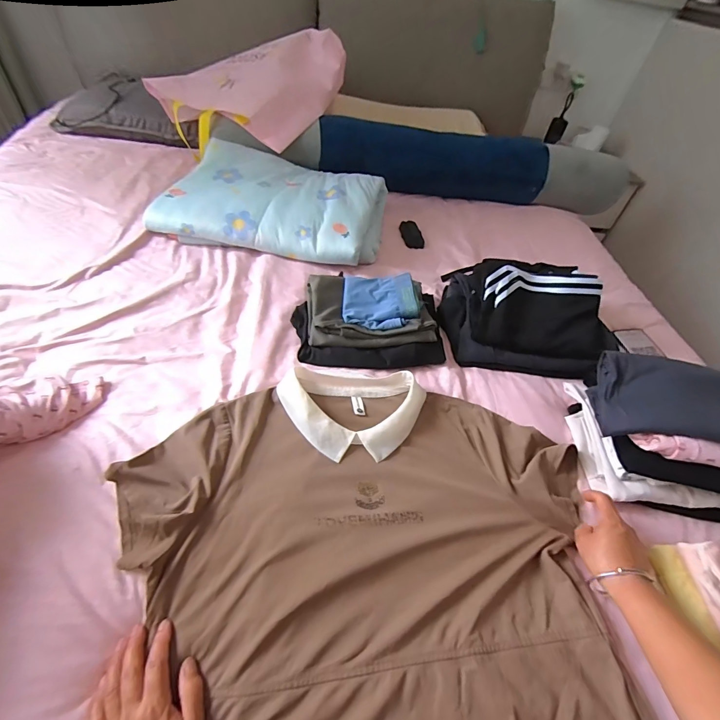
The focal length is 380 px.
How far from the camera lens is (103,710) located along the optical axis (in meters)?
0.386

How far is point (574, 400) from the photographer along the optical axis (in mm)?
711

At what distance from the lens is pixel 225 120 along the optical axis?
104.4 cm

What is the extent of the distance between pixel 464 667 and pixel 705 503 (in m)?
0.444

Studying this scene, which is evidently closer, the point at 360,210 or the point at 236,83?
the point at 360,210

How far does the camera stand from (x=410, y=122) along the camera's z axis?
1437 mm

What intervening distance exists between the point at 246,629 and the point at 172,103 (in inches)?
50.90

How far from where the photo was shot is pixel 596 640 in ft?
1.462

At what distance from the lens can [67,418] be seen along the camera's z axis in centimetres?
57.7

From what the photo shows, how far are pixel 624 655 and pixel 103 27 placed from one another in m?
2.254

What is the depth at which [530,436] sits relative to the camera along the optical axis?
623 millimetres

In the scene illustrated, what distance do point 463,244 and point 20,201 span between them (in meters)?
1.122

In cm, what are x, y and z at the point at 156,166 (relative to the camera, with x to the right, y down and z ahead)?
(-60.6, -57.4, 114.1)

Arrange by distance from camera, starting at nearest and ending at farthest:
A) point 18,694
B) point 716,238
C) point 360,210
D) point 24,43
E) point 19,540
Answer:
point 18,694, point 19,540, point 360,210, point 24,43, point 716,238

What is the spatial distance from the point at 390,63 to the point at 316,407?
5.130 feet

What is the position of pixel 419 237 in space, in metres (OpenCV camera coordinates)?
(0.162, -0.336, 1.053)

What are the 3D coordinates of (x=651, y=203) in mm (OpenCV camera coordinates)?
(1342, -721, 1768)

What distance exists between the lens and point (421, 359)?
2.367 feet

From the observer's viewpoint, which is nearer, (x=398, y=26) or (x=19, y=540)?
(x=19, y=540)

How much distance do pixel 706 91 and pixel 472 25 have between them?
0.979 meters

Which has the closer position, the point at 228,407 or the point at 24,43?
the point at 228,407

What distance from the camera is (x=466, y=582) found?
0.477 m

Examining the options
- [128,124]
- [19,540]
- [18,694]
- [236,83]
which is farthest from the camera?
[128,124]
